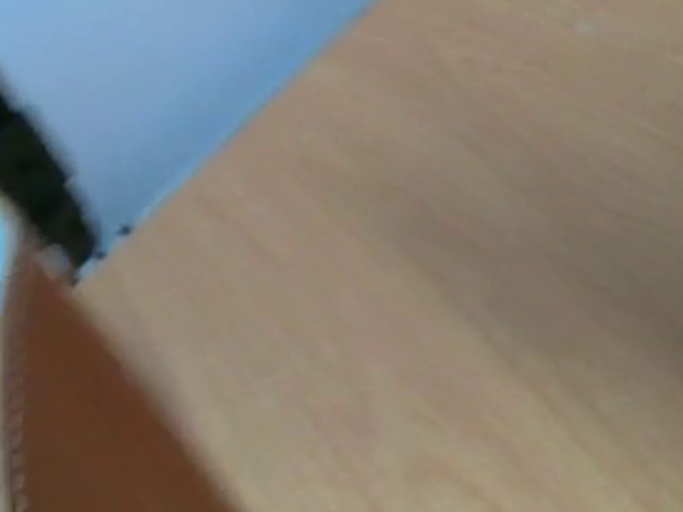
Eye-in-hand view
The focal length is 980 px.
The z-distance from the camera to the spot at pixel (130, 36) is 0.766 meters.
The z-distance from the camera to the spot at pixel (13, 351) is 0.134 meters.
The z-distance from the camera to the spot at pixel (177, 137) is 0.825 meters.
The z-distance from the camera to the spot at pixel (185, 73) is 0.802 meters.
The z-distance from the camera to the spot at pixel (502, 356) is 0.493 meters.
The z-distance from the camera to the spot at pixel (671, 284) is 0.464 meters.
